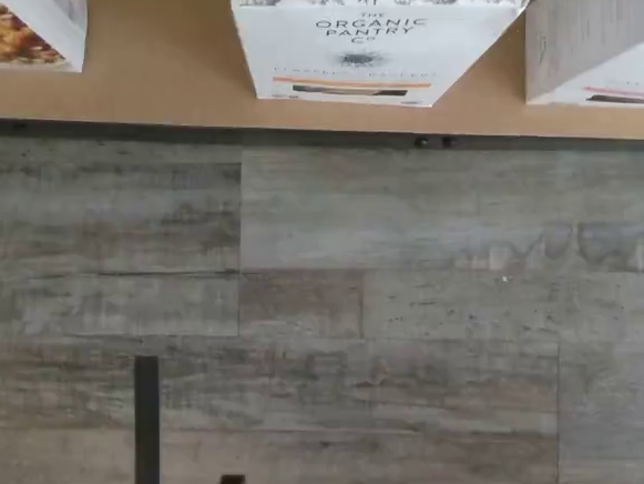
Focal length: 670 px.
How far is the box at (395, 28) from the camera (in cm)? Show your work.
Actual size ≈ 11.8 cm
Endpoints: (238, 28), (504, 28)
Apparent size = 504 - 238 = 266 px
Depth = focal length · actual size / apparent size = 670 · 11.8 / 266 = 29.7 cm
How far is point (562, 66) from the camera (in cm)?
38.8
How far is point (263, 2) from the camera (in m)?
0.27
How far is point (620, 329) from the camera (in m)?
0.52
